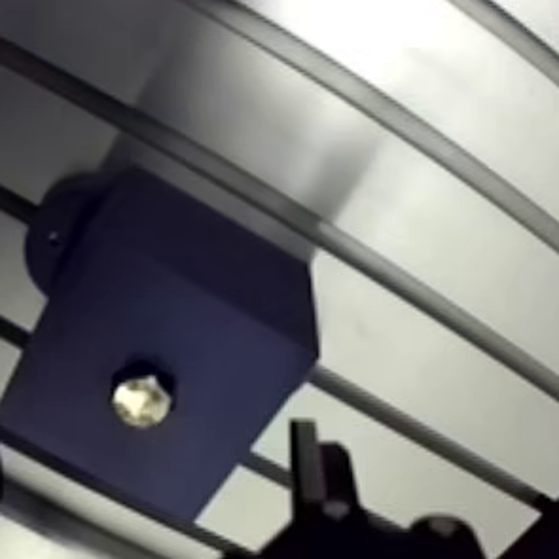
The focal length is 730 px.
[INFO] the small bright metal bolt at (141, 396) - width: 18 millimetres
